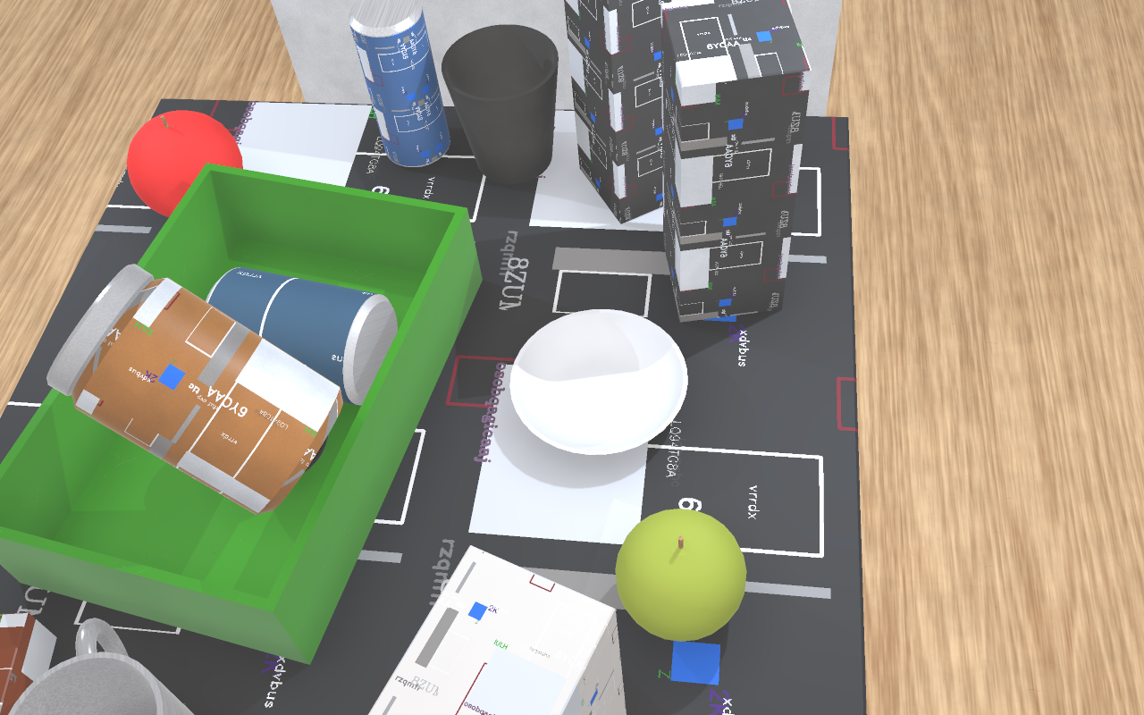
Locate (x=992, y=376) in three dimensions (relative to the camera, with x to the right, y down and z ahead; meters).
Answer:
(0.619, 0.028, 1.641)

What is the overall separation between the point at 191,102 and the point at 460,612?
0.637 metres

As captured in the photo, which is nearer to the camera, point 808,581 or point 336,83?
point 808,581

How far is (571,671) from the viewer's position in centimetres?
46.7

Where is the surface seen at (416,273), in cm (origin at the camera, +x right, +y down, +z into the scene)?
(-11.4, -6.2, 81.6)

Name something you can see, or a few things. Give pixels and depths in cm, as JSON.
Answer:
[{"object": "bowl", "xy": [599, 382], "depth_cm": 74.5}, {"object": "mug", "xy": [98, 682], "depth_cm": 58.5}]

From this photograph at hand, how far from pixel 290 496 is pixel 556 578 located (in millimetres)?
182

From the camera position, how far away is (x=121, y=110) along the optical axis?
2.149 meters

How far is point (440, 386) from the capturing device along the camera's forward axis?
75.8 cm

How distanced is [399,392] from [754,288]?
0.247 metres

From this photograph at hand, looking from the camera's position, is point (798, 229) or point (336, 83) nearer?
point (798, 229)

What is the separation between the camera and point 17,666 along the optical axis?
2.046 feet

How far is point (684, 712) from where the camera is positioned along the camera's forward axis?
2.015 feet

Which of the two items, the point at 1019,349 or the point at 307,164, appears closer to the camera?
the point at 307,164

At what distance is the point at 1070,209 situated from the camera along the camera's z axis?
1821 millimetres

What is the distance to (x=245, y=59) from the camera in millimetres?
2213

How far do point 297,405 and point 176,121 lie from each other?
0.334m

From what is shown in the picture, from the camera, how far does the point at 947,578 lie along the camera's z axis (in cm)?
146.0
